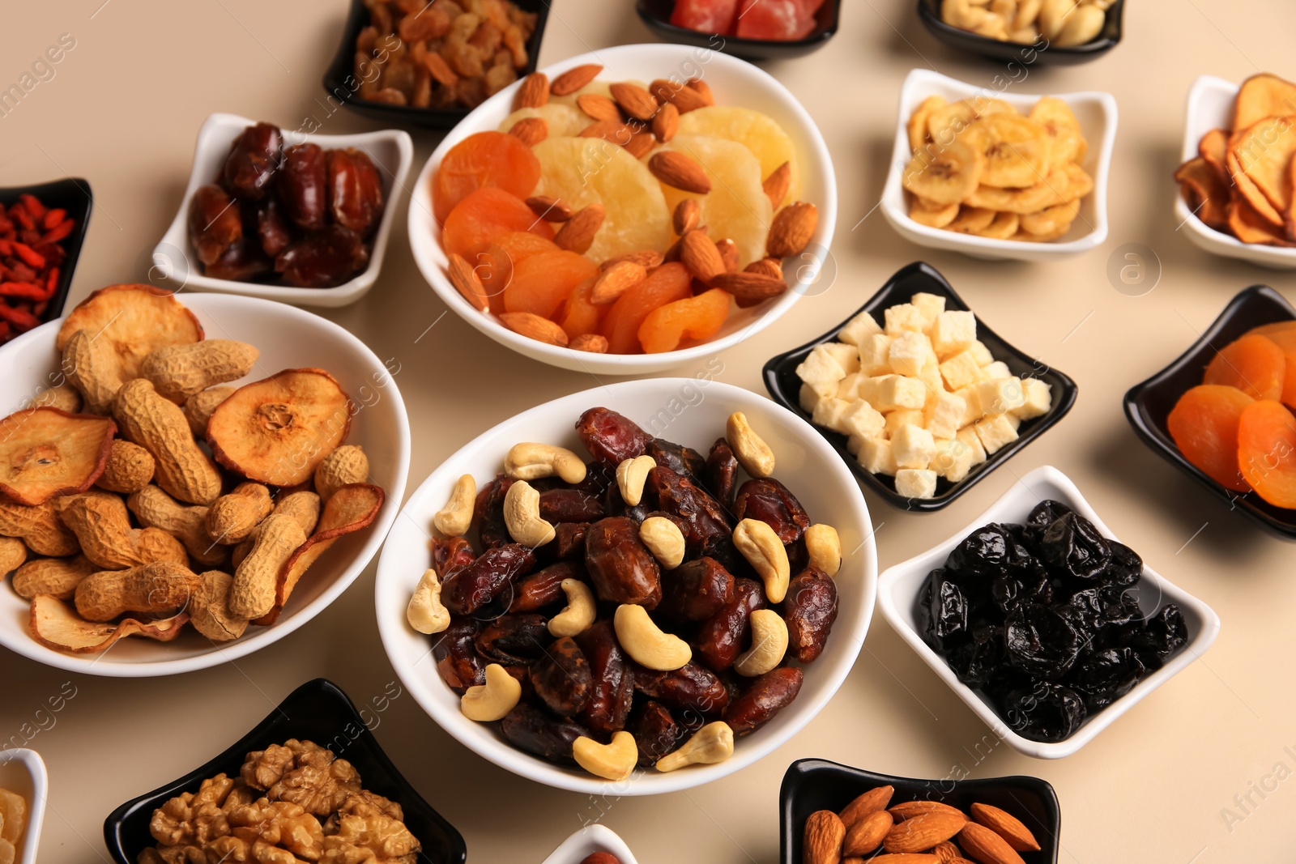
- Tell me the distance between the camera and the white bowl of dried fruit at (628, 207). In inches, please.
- That's 19.2 inches.
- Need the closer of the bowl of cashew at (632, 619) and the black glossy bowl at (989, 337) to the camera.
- That would be the bowl of cashew.
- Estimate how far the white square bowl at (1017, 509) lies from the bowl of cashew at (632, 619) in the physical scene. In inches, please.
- Estimated: 6.4 inches.
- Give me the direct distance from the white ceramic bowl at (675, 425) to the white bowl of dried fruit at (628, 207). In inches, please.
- Approximately 3.9 inches.
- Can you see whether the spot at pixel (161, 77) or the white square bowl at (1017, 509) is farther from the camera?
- Probably the spot at pixel (161, 77).
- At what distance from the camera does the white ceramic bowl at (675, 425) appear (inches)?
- It's about 17.5 inches away.
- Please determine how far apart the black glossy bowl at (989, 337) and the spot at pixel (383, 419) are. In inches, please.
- They're about 9.4 inches apart.
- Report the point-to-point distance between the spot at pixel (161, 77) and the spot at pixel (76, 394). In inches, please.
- They're about 8.5 inches apart.
